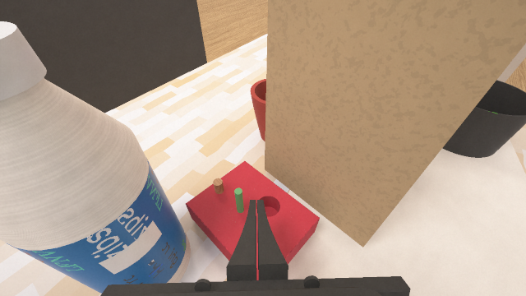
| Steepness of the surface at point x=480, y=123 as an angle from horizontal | 90° |
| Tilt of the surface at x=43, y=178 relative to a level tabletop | 63° |
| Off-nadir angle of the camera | 45° |
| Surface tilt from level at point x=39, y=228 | 88° |
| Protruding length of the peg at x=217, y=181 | 1 cm |
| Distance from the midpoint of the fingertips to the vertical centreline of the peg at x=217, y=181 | 5 cm |
